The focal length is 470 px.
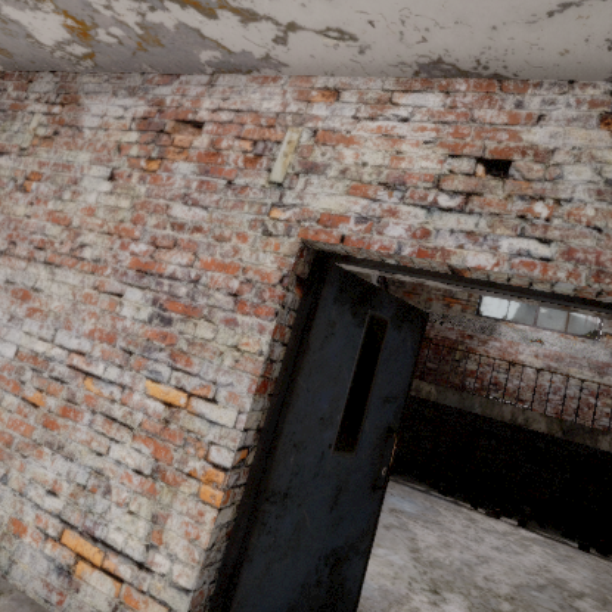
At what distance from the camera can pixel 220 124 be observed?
116 inches

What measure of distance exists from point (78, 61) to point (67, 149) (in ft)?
2.17

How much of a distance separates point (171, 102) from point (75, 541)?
2679 millimetres

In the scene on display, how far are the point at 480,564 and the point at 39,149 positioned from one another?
574 cm

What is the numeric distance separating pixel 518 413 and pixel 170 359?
25.0 feet

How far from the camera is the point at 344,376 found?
2.96 meters

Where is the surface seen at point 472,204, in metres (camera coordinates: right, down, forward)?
(0.81, -0.49, 2.19)

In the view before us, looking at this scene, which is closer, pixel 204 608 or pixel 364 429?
pixel 204 608

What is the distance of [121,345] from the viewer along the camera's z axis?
9.41 feet

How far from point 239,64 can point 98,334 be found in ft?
6.10

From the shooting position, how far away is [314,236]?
8.21 feet

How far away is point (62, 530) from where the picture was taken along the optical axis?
2743mm

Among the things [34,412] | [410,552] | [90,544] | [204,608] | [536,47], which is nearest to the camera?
[536,47]

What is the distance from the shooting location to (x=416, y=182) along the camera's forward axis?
233 cm

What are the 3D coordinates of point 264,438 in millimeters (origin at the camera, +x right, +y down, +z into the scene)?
(-209, 699, 2590)

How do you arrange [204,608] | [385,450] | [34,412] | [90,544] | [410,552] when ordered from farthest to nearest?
[410,552]
[385,450]
[34,412]
[90,544]
[204,608]

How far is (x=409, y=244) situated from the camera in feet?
7.47

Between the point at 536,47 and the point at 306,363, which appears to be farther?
the point at 306,363

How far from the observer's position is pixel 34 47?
3495 mm

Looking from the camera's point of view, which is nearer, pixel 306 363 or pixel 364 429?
pixel 306 363

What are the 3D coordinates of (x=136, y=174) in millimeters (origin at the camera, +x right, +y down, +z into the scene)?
(-1101, -872, 3149)

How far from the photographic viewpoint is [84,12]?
2.85m

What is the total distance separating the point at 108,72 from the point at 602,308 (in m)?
3.61
